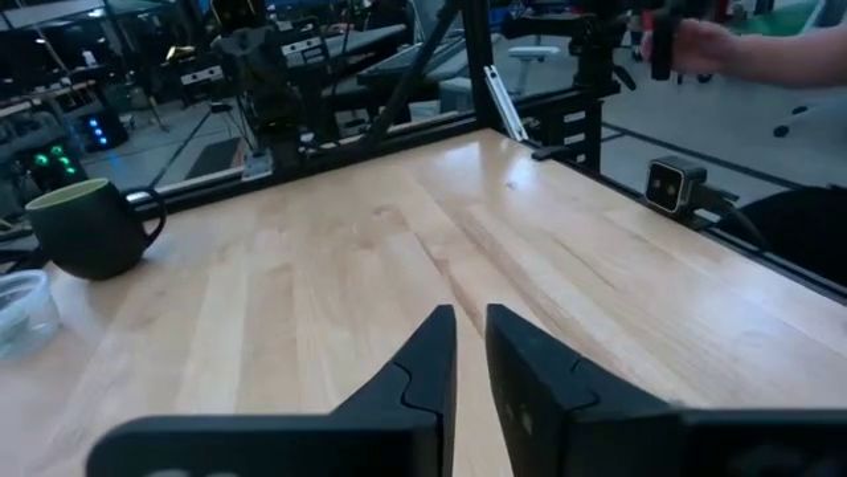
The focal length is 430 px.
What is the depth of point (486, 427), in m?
0.261
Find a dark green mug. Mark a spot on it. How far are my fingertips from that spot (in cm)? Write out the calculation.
Where the fingertips would meet: pixel (466, 317), depth ≈ 11.0 cm
Dark green mug: pixel (95, 239), depth ≈ 48.8 cm
Ahead = object depth - fingertip depth = 48.8 - 11.0 = 37.8 cm
Right of the fingertips ≈ -39.1 cm
Down from the fingertips ≈ -2.3 cm
Total distance = √(ahead² + right² + down²) = √(37.8² + (-39.1)² + (-2.3)²) = 54.4 cm
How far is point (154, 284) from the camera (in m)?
0.493
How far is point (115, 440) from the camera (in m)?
0.035
